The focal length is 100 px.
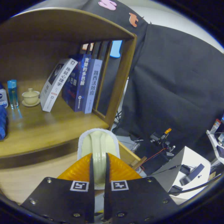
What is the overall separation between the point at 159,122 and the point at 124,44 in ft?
2.867

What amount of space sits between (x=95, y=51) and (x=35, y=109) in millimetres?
381

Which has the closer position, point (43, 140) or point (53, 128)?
point (43, 140)

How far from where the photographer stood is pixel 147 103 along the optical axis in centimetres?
101.0

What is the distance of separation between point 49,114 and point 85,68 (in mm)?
238

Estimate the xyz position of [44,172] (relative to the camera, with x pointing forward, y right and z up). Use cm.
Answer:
(21.3, -21.1, -22.1)

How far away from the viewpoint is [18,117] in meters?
0.257

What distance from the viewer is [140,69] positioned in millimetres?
986

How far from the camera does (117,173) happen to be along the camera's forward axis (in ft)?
0.284

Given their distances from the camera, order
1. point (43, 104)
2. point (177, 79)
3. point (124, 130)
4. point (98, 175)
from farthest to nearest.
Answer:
1. point (124, 130)
2. point (177, 79)
3. point (43, 104)
4. point (98, 175)

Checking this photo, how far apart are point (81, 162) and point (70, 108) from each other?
35.8 centimetres

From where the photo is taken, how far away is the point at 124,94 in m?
1.168

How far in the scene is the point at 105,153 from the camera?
131 mm

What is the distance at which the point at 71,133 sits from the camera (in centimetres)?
28.7

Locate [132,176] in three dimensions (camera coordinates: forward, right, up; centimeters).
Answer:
(8.0, 2.3, -7.2)

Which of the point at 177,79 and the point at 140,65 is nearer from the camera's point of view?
the point at 177,79

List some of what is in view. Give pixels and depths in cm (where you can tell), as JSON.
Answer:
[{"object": "saucer", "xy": [30, 105], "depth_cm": 32.0}, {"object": "desk", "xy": [39, 130], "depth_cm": 24.8}, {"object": "slim blue bottle", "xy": [12, 93]}, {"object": "white box", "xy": [192, 161]}]

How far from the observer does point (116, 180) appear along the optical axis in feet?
0.239
